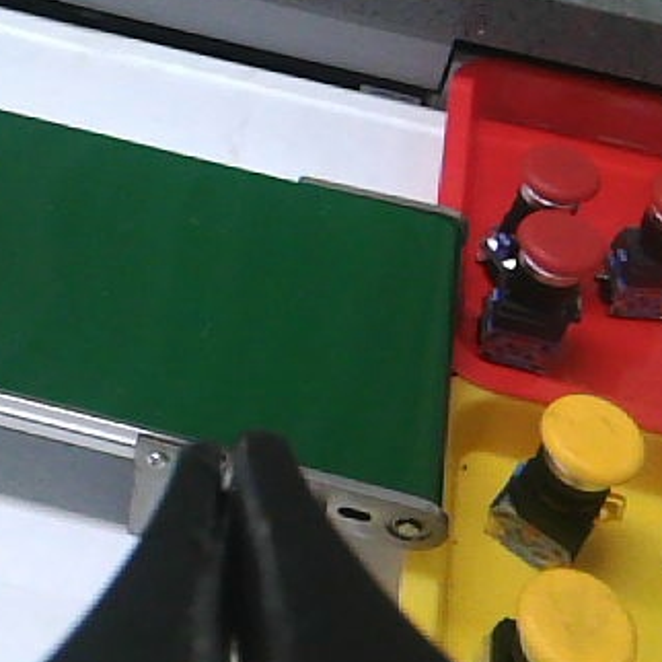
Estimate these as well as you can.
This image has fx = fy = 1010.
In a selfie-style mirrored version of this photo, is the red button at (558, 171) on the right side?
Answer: no
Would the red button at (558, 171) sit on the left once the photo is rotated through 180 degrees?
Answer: yes
